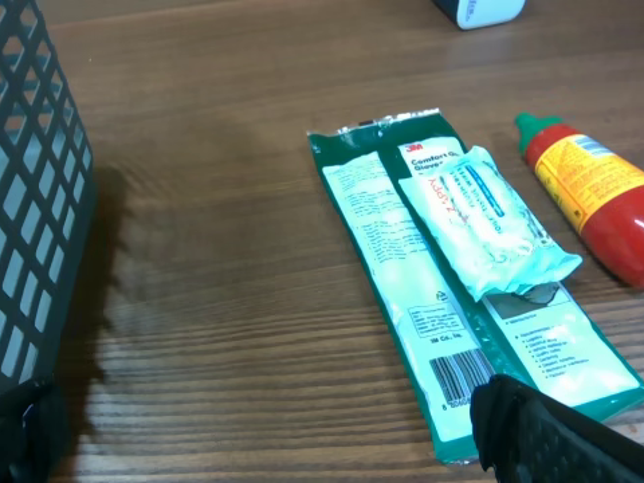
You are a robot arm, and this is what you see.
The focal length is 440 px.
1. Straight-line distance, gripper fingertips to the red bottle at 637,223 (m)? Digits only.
0.305
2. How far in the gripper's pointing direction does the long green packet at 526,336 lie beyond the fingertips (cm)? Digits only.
15.7
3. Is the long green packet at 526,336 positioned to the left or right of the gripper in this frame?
right
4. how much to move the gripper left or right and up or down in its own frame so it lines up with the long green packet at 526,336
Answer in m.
0.164 to the right, 0.107 down
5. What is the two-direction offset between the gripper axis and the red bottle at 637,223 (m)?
0.237 to the right, 0.040 down
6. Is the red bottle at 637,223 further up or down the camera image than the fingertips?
up
